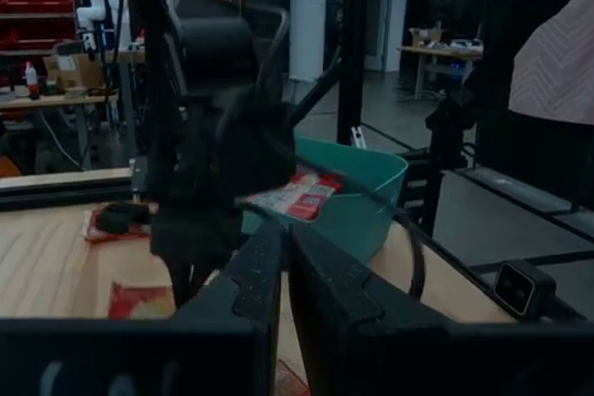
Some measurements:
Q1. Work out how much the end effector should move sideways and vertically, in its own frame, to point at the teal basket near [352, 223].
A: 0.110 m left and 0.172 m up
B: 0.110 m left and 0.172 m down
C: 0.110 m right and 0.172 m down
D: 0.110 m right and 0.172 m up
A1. C

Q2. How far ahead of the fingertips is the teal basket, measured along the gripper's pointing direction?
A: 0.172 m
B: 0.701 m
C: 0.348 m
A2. C

